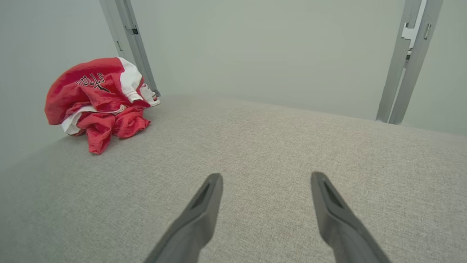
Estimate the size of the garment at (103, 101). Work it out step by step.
Physical size ≈ 16.6 cm
Endpoints: (63, 129), (141, 75)
Size in the image = √((141 − 63)² + (129 − 75)²) = 95 px
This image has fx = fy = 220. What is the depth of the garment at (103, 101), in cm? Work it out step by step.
Distance = focal length × physical size / size in the image = 220 × 16.6 / 95 = 38.4 cm
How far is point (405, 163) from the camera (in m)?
0.285
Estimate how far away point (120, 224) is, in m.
0.243
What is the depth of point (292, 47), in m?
0.686
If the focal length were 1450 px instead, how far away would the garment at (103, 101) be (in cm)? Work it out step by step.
Distance = focal length × physical size / size in the image = 1450 × 16.6 / 95 = 253.4 cm
